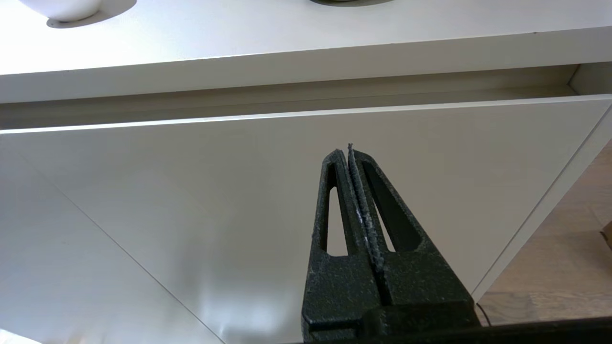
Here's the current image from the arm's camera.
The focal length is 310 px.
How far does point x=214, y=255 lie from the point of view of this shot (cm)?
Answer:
47.7
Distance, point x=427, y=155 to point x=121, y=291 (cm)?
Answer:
64.0
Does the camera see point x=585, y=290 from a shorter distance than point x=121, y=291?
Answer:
no
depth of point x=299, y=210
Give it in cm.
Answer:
37.7
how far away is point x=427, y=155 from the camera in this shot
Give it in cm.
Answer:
29.9
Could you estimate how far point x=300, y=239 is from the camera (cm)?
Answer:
42.8
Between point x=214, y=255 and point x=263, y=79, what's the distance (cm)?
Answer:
31.2
